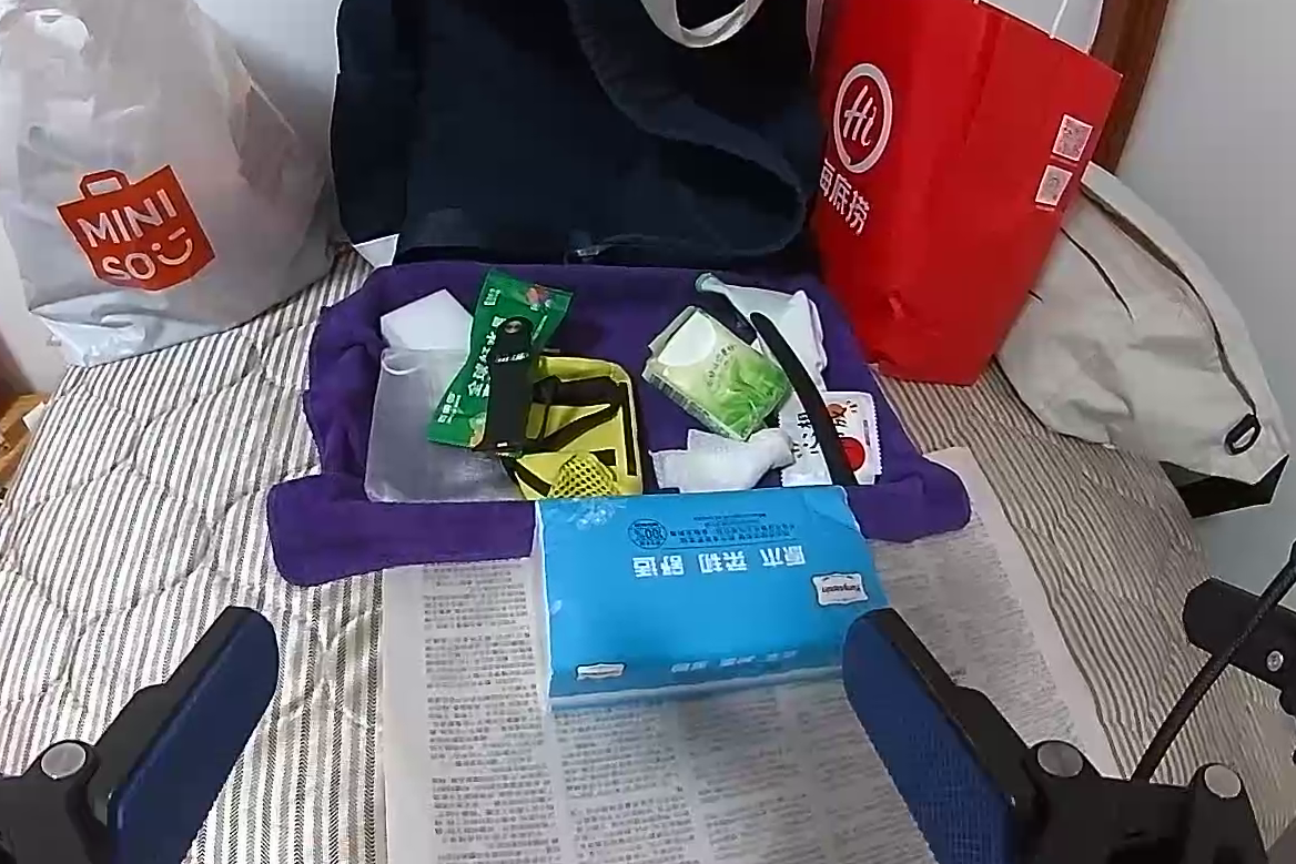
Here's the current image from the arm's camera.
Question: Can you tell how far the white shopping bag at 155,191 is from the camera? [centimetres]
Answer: 34.1 cm

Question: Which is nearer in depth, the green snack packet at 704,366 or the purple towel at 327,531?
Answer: the purple towel

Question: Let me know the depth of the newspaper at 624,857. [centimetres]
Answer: 24.3 cm

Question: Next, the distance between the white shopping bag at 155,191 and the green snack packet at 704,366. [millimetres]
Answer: 350 mm

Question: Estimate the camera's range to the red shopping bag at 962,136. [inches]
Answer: 13.2 in

